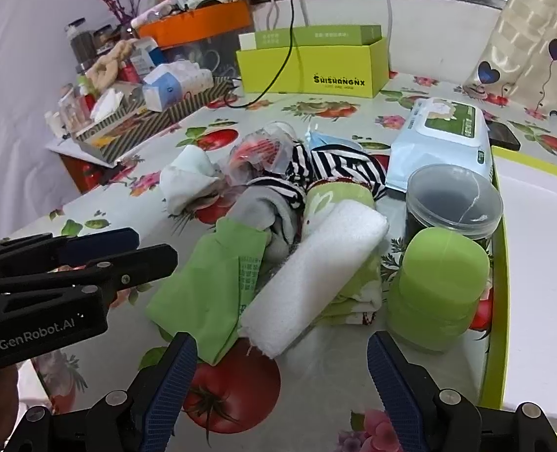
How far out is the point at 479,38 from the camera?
1.342 feet

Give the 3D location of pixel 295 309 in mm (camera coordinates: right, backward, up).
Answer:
(9, -156, -44)

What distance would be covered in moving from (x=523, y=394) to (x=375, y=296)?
122 mm

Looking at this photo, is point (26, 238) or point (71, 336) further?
point (26, 238)

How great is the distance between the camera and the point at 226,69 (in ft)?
2.328

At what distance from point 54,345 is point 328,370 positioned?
0.148 m

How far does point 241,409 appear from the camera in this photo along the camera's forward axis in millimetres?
156

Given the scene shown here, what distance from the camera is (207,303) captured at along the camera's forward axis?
8.23 inches

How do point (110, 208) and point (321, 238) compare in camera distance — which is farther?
point (110, 208)

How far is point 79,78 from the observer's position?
71.8 cm

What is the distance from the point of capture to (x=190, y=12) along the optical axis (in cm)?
54.0

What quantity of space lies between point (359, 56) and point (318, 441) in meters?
0.512

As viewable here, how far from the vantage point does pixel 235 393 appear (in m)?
0.164

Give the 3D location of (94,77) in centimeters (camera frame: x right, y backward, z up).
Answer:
(-55.6, -72.3, 47.1)

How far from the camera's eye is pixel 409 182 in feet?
0.635

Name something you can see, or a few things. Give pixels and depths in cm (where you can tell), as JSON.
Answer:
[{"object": "white towel", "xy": [315, 277], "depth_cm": 16.0}, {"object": "clear jar", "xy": [453, 209]}, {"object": "wipes pack", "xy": [443, 140], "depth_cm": 22.7}, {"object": "green lidded pot", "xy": [438, 287], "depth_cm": 13.0}, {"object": "green cloth", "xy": [207, 287], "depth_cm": 21.4}]

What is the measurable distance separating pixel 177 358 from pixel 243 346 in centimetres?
10.6

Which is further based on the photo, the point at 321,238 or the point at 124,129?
the point at 124,129
